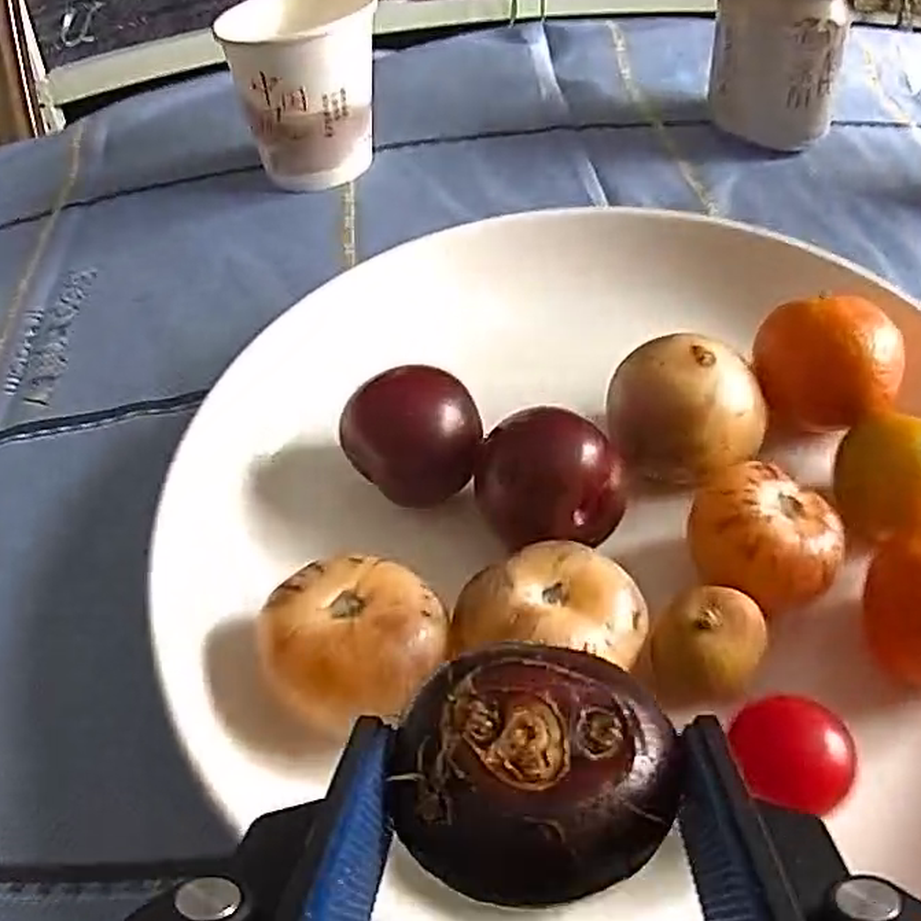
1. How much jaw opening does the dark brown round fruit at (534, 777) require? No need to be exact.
39 millimeters
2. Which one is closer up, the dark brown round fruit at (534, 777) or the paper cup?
the dark brown round fruit
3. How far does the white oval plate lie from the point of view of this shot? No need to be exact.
280 millimeters
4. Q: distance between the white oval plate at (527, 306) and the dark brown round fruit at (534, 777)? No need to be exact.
205 millimeters
